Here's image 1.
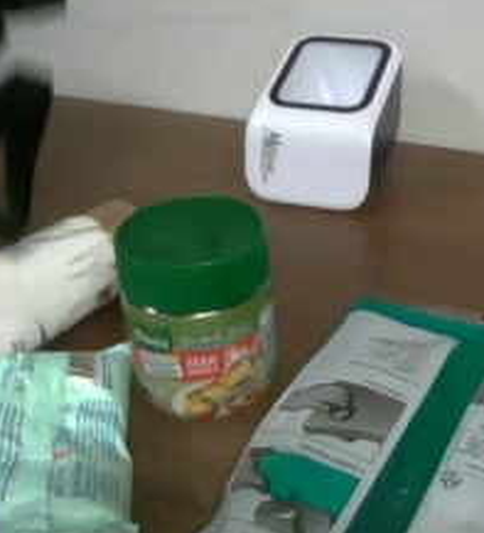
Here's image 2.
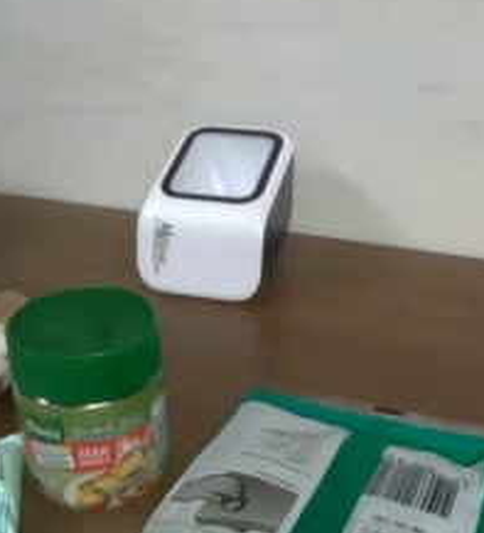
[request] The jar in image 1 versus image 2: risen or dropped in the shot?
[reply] risen
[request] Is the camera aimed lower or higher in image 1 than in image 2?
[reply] lower
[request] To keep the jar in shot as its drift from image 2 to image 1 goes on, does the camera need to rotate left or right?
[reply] right
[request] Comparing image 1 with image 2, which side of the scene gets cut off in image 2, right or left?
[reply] left
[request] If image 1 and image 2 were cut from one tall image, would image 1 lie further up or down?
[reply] down
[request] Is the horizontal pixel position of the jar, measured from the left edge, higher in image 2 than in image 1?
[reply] no
